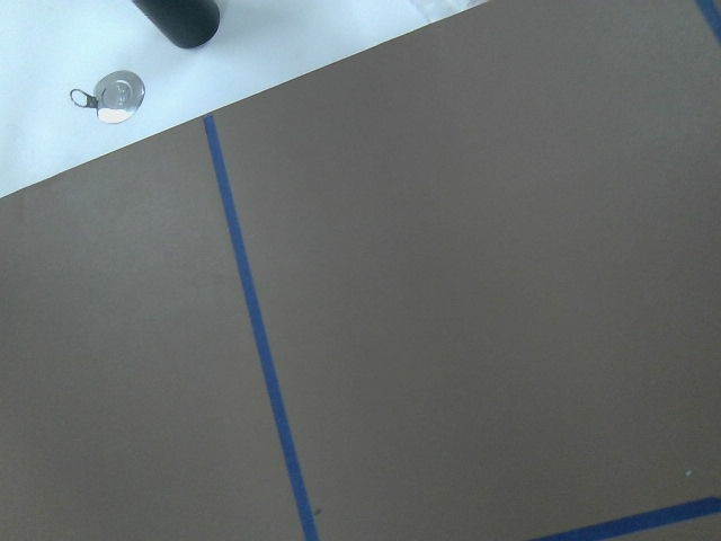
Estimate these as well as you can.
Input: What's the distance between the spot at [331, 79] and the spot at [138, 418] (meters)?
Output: 0.302 meters
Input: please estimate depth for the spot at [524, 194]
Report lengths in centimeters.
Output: 36.7 centimeters
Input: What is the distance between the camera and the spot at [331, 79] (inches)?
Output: 16.1 inches
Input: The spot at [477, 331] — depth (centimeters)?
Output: 35.9 centimeters
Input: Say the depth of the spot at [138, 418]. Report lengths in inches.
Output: 15.8 inches
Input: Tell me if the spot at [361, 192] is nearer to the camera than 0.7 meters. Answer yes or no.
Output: yes
